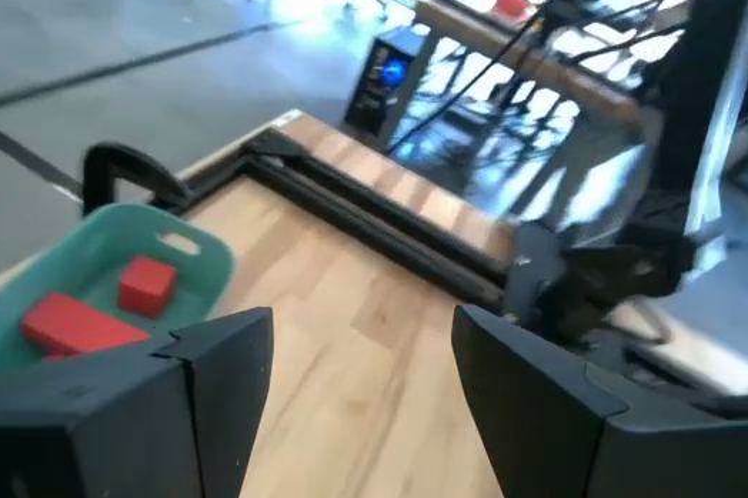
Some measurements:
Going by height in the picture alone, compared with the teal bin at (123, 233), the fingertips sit lower.
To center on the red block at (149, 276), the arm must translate left.
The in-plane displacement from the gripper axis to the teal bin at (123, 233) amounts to 155mm to the left and 50mm down.
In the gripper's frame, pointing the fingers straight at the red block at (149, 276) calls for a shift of 133mm to the left and 76mm down.
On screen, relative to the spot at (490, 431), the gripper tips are higher.
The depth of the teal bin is 337mm.
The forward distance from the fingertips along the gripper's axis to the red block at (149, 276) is 205mm.
